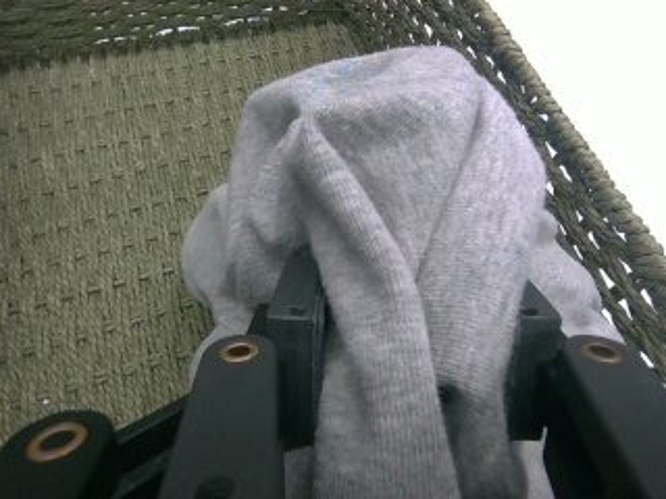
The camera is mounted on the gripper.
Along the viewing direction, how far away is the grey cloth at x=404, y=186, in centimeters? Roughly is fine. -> 8 centimeters
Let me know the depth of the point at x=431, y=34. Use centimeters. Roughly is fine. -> 23 centimeters
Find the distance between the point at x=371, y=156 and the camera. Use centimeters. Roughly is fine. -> 9 centimeters
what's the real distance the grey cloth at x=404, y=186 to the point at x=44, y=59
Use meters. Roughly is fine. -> 0.34 meters
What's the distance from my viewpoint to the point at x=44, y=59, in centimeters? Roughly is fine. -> 32 centimeters
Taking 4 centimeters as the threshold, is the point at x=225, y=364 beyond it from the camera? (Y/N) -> Y
